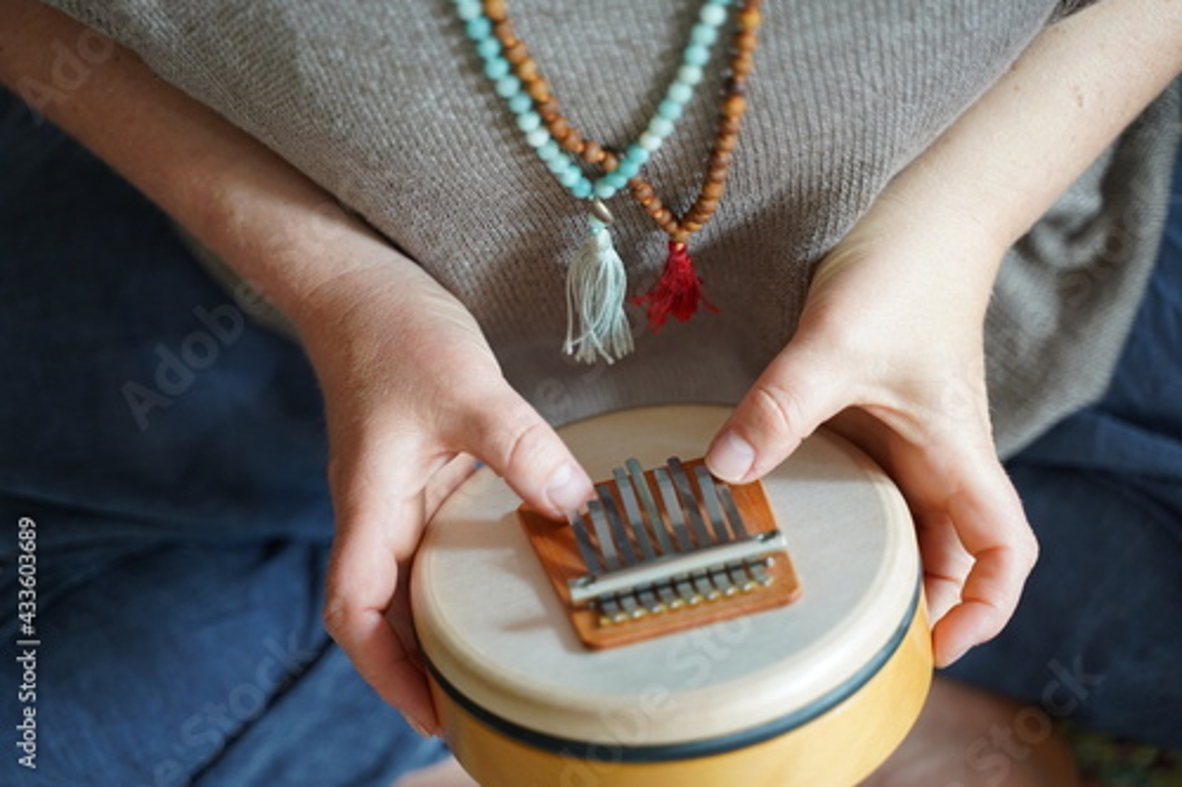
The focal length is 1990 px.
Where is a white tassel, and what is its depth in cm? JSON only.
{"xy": [596, 301], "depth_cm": 76.9}
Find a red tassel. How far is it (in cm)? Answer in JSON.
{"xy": [674, 289], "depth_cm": 77.5}
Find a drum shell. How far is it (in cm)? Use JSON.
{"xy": [719, 719], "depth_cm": 66.1}
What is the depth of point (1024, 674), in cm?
94.1
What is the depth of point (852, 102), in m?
0.709
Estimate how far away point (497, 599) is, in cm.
71.8
